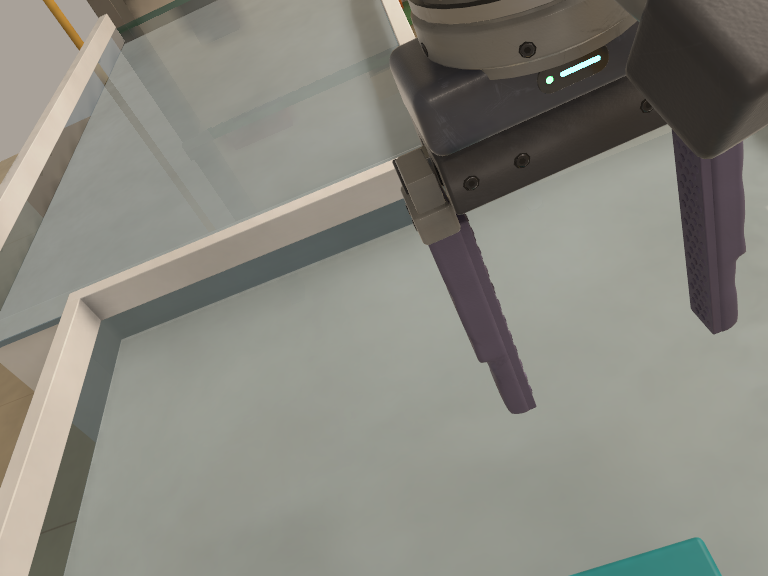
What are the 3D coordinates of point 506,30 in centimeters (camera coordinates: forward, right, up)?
(15.2, 2.8, 5.9)

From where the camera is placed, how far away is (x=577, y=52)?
158 mm

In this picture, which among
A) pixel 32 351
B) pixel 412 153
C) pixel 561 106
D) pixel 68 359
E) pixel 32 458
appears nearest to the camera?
pixel 561 106

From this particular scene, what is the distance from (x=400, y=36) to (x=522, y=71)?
1072mm

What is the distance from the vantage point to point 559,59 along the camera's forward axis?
0.521ft

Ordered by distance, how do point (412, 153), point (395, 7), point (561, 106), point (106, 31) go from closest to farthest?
point (561, 106), point (412, 153), point (395, 7), point (106, 31)

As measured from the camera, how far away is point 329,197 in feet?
2.961

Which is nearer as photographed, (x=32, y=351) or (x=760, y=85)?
(x=760, y=85)

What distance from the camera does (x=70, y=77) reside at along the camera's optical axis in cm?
180.6

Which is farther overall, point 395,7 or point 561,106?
point 395,7

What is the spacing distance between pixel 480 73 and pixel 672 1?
0.232 feet

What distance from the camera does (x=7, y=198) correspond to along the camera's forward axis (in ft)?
4.468

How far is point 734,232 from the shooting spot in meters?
0.230

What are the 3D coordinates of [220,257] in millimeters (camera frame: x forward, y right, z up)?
(943, -231, 43)

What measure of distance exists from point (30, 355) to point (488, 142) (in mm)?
1197

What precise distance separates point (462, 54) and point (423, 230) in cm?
5.7

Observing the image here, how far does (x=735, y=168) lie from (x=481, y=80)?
100mm

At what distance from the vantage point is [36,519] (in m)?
0.730

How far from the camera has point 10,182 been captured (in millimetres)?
1391

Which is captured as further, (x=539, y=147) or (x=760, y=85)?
(x=539, y=147)

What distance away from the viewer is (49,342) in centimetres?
115.8

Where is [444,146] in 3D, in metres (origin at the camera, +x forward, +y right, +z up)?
(0.177, 0.016, 0.038)

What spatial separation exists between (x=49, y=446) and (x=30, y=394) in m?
1.730
